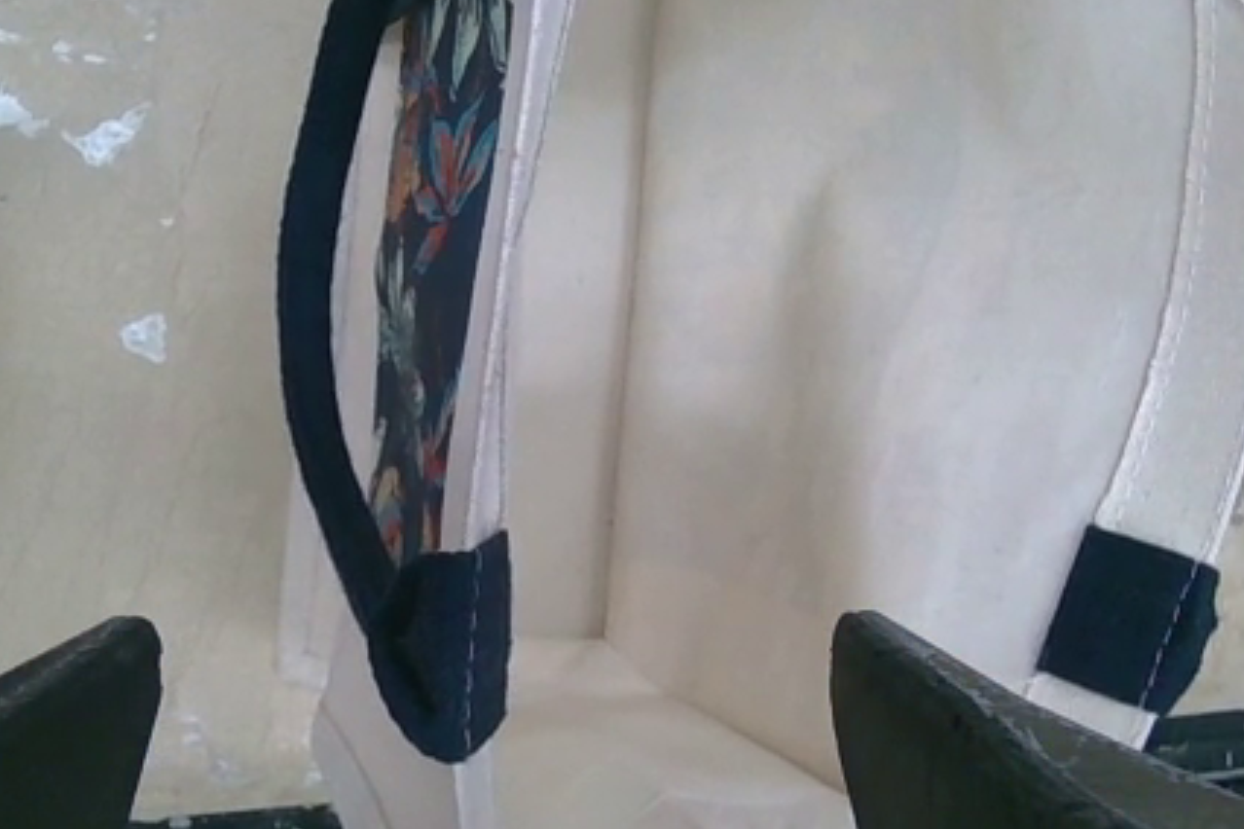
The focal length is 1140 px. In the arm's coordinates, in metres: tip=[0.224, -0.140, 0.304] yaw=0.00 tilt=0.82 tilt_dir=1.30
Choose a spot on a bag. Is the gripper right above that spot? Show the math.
Bag: at (970, 71)
Where the gripper would land: (432, 585)
Error right in the picture ≈ 0.175 m
Error up in the picture ≈ 0.125 m
Picture right, in the arm's axes = (cos(yaw), sin(yaw)) = (cos(0.00), sin(0.00)) = (1.000, 0.000)
Picture up, in the arm's axes = (-sin(yaw), cos(yaw)) = (0.000, 1.000)
Move = error right · picture right + error up · picture up = 0.175 · (1.000, 0.000) + 0.125 · (0.000, 1.000) = (0.175, 0.125) m
Goal = tip + move = (0.224, -0.140) + (0.175, 0.125) = (0.399, -0.015) m
Distance to move = √(0.175² + 0.125²) = 0.215 m
Lined up (within 0.02 m)? 0.215 ≥ 0.02, so no
